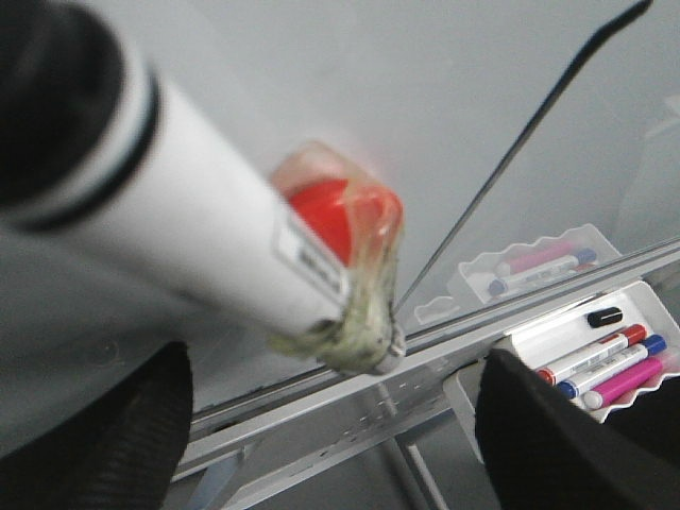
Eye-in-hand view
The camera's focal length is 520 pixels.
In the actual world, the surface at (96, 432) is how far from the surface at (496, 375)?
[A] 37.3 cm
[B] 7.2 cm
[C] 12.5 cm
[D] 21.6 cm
B
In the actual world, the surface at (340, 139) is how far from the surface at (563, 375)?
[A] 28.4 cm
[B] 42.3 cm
B
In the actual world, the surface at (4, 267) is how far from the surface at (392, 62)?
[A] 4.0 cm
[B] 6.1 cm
B
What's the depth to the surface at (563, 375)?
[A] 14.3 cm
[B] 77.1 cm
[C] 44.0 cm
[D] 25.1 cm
C
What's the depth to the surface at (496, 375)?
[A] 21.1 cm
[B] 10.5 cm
B
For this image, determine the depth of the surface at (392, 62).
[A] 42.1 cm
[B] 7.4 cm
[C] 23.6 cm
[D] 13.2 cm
B
